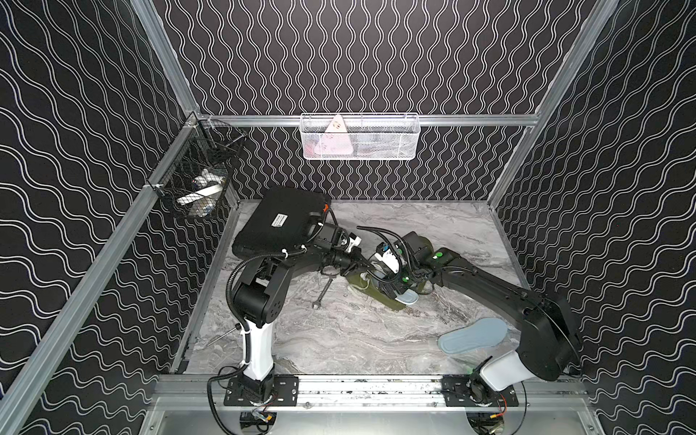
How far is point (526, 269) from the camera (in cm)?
104.0
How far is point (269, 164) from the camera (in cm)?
112.9
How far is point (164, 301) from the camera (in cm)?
80.6
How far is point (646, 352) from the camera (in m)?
0.59
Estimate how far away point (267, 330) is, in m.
0.59
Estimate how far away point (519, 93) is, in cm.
89.3
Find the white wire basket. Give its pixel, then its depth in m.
(368, 136), 1.302 m
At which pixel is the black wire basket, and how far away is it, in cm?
(194, 173), 96.2 cm
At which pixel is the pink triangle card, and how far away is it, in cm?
(335, 139), 88.1 cm
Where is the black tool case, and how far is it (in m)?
(278, 225), 1.049 m
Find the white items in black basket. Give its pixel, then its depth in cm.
(207, 184), 86.8 cm
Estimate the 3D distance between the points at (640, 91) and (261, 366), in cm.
107.7
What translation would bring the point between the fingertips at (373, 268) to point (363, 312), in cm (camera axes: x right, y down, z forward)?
-3.6, 14.7, -0.8
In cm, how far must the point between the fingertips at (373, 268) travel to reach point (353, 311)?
16.0
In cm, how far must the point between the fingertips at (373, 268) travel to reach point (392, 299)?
16.7
